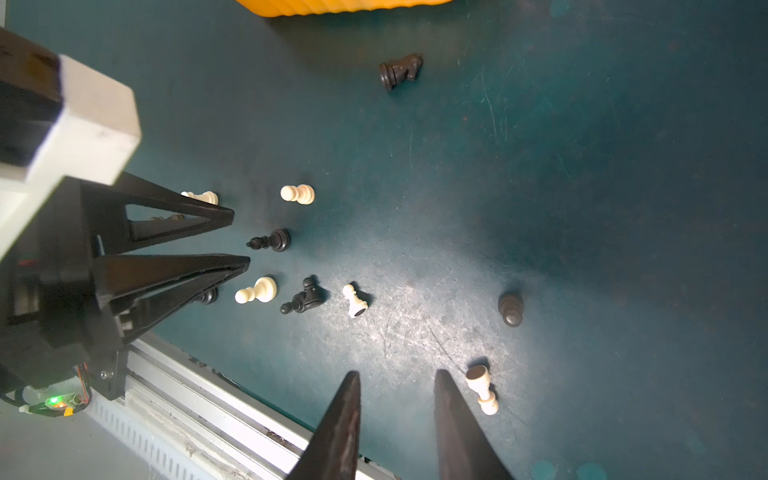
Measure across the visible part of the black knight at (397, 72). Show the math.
True size ≈ 3.1 cm
Edge pixels: (380, 78), (421, 65)
Size in pixels = sqrt((421 - 380)^2 + (78 - 65)^2) = 43 px
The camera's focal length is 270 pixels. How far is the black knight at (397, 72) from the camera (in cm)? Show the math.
Depth = focal length * true size / size in pixels = 270 * 3.1 / 43 = 19.5 cm
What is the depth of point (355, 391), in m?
0.088
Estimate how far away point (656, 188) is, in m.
0.159
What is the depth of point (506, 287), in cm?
18.7
